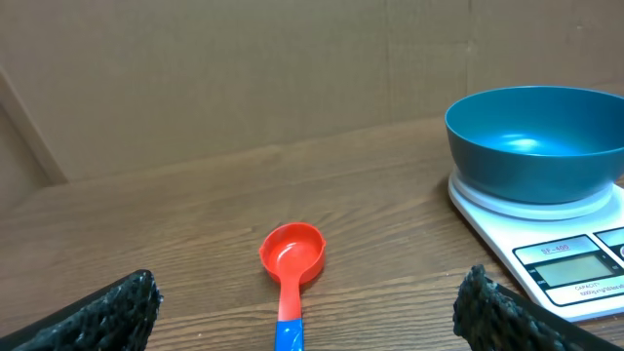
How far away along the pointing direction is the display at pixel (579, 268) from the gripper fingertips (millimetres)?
122 millimetres
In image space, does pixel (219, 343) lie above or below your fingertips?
Below
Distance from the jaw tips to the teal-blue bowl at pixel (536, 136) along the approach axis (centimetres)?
28.1 centimetres
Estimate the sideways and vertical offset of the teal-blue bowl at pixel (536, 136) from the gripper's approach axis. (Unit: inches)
10.3 inches right, then 1.8 inches down
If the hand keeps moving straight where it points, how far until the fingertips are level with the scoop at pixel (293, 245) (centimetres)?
19.7 centimetres
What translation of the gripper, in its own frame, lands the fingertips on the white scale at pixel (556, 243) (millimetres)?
210 millimetres right, then 99 millimetres down, then 147 millimetres forward
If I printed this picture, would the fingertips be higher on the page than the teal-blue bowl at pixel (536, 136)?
Nope
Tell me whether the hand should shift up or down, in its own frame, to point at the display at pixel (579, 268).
Down
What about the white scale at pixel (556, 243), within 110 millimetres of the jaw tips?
Nope
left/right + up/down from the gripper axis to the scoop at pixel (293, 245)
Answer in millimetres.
20 millimetres left, then 139 millimetres down
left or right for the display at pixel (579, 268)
Right
